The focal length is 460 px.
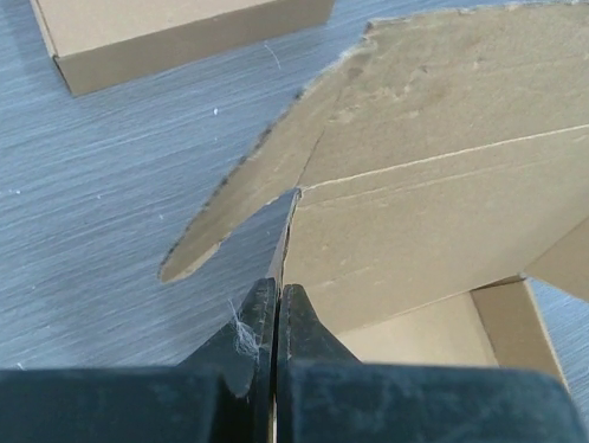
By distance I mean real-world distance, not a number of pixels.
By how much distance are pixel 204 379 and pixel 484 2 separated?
1.956ft

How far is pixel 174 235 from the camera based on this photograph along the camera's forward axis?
1.306 ft

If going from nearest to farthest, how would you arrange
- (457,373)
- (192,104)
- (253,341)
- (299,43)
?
(457,373) < (253,341) < (192,104) < (299,43)

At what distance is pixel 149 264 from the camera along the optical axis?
15.27 inches

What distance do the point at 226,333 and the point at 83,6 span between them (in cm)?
36.8

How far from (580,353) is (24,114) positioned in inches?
21.98

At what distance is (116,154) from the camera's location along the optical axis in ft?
1.33

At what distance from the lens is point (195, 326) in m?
0.38

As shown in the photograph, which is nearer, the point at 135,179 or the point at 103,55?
the point at 103,55

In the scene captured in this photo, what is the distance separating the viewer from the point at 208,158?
42.1 cm

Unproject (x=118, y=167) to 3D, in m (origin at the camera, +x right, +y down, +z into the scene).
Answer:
(-0.155, -0.047, 0.403)

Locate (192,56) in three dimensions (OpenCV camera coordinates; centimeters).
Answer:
(-9.5, -15.3, 43.1)

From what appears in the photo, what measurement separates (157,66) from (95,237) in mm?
165

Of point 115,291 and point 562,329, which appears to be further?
point 562,329

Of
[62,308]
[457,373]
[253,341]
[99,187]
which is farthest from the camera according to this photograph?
[99,187]

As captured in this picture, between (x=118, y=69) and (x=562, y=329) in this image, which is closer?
(x=118, y=69)

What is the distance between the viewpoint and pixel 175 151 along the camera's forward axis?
0.42m

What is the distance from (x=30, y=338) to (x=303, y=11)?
0.37 metres

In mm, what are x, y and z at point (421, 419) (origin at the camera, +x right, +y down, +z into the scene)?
(9, 14, 32)

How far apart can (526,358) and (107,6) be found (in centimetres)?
45.2

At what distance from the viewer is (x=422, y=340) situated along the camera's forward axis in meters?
0.41

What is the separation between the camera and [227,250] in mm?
403

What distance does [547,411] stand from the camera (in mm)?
33
